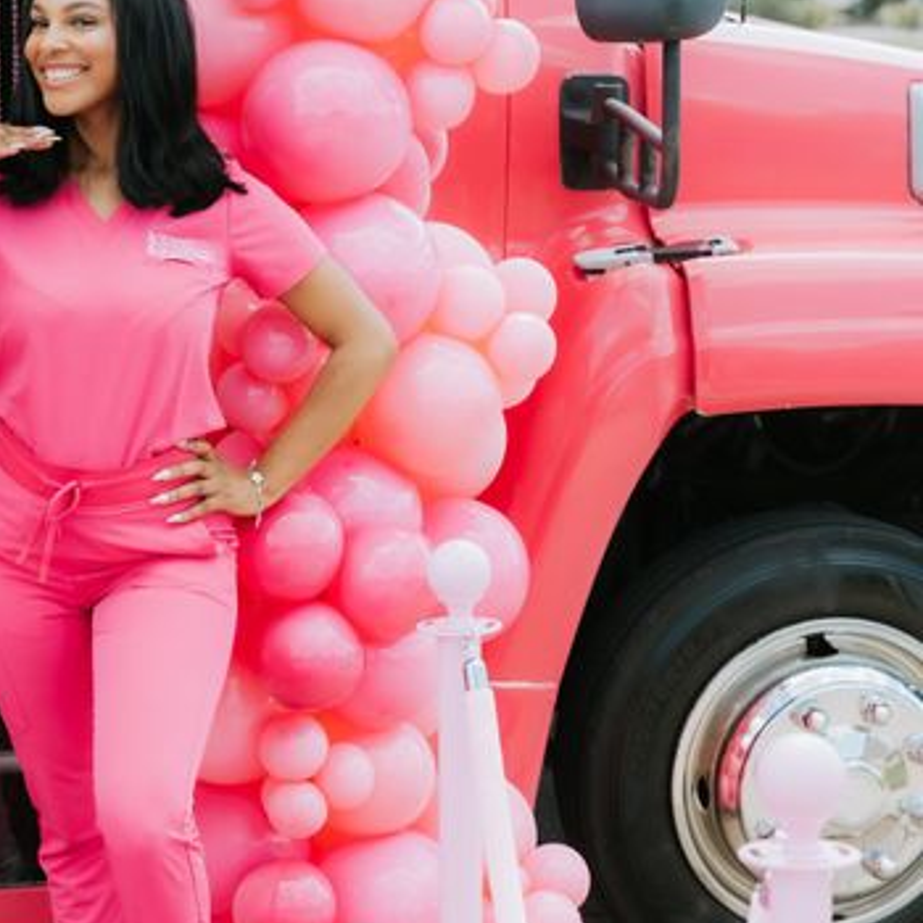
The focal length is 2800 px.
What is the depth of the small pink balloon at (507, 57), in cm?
404.7
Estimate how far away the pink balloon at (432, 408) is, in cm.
399.6
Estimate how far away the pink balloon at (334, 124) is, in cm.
390.6
